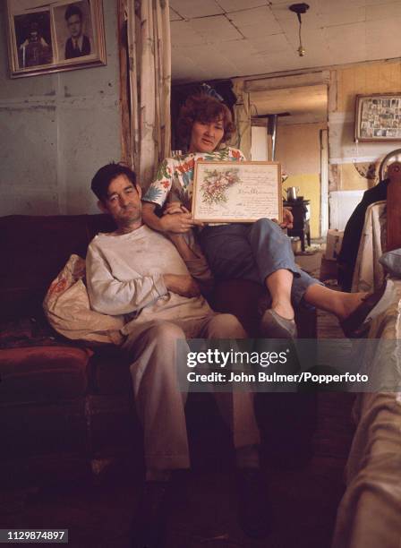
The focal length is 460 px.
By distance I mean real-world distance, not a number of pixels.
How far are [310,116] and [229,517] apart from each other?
34.6 ft

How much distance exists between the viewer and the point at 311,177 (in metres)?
10.8

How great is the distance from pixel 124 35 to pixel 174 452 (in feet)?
7.36

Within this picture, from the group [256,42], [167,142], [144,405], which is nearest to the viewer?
[144,405]

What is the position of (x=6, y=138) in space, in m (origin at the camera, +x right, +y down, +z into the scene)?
(-1.20, -0.84, 2.81)

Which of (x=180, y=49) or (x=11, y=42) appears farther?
(x=180, y=49)

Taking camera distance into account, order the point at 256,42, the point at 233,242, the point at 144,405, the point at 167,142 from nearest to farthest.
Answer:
the point at 144,405 < the point at 233,242 < the point at 167,142 < the point at 256,42

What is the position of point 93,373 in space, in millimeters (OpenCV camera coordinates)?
(-383, 357, 1631)

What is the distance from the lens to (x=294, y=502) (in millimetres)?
1486

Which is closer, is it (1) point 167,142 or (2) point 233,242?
(2) point 233,242

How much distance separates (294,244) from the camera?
25.4 ft

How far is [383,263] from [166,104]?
5.12ft

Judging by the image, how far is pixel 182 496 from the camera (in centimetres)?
154

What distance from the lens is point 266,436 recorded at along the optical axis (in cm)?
166

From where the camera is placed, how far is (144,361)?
152 cm

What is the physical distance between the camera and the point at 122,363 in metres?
1.64

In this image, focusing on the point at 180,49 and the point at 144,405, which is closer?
the point at 144,405

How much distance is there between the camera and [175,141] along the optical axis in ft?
8.93

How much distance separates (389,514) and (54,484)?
1356 mm

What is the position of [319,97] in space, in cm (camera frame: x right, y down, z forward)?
(224, -334, 861)

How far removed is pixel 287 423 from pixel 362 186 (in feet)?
18.0

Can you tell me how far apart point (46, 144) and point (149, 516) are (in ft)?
7.25

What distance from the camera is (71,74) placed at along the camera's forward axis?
8.84ft
